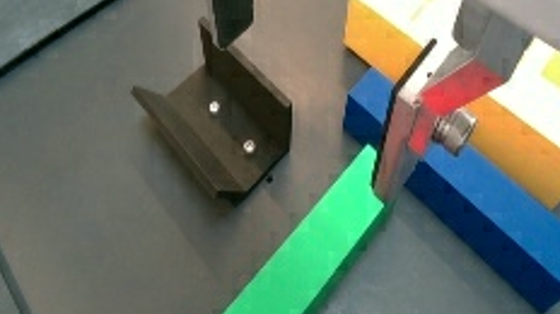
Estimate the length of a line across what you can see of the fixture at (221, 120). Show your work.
True size ≈ 11.9 cm
Edges: (183, 82), (272, 171)
Size in the image = √((272 − 183)² + (171 − 82)²) = 126 px
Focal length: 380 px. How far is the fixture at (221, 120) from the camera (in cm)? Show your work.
Distance from the camera = focal length × true size ÷ size in the image = 380 × 11.9 ÷ 126 = 35.9 cm
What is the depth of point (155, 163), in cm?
35.0
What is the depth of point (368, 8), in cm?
36.5
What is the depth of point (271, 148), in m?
0.349
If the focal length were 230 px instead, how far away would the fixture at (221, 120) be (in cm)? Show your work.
Distance from the camera = focal length × true size ÷ size in the image = 230 × 11.9 ÷ 126 = 21.7 cm
